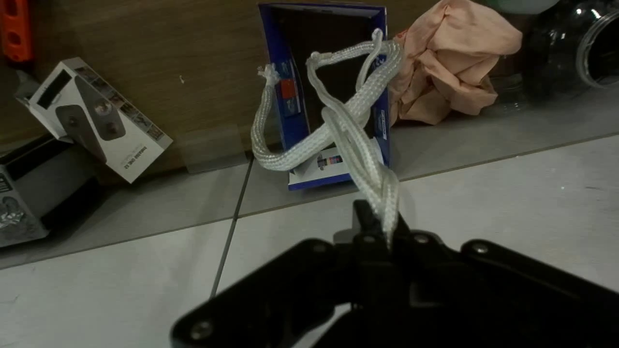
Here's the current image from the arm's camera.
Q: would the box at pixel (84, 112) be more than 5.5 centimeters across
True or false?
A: True
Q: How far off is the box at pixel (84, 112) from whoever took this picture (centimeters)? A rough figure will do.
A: ~67 centimeters
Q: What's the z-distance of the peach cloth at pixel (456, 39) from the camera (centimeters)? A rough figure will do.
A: ~60 centimeters
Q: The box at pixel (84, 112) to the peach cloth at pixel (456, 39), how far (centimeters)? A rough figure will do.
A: ~69 centimeters
